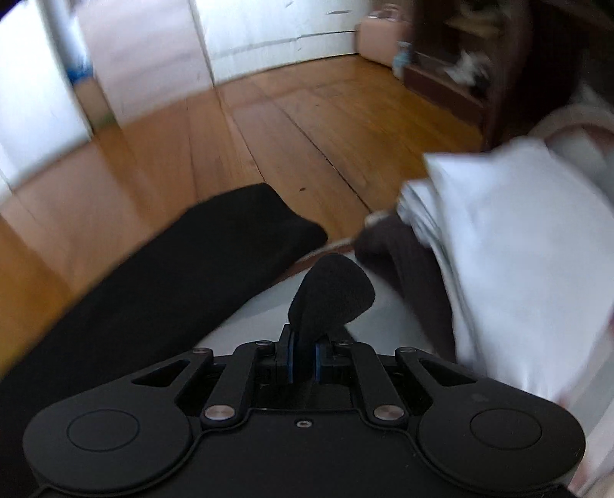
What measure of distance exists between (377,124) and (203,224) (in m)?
0.452

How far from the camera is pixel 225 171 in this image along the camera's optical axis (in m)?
0.548

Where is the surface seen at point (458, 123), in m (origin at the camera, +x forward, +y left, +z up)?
(0.593, -0.403, 0.348)

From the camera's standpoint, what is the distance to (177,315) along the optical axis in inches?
13.62

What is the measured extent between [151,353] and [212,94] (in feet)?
3.106

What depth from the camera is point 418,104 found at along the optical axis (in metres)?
0.671

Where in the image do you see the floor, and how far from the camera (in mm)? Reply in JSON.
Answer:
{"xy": [299, 126], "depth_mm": 627}

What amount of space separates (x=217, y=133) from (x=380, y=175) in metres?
0.438

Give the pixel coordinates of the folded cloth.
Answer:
[517,249]

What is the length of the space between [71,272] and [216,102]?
0.703 metres

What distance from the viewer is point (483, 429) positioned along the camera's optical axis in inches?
1.74

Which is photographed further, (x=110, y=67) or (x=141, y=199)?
(x=110, y=67)

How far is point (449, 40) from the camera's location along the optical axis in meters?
0.652

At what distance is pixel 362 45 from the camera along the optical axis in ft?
3.237

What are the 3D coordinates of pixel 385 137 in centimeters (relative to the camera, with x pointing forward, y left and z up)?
(56.4, -18.2, 26.3)

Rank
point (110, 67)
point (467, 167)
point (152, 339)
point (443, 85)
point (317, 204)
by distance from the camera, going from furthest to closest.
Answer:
point (110, 67) → point (443, 85) → point (317, 204) → point (152, 339) → point (467, 167)

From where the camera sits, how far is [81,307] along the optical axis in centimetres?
36.6

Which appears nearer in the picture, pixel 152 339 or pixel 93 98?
pixel 152 339

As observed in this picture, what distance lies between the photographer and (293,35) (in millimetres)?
981
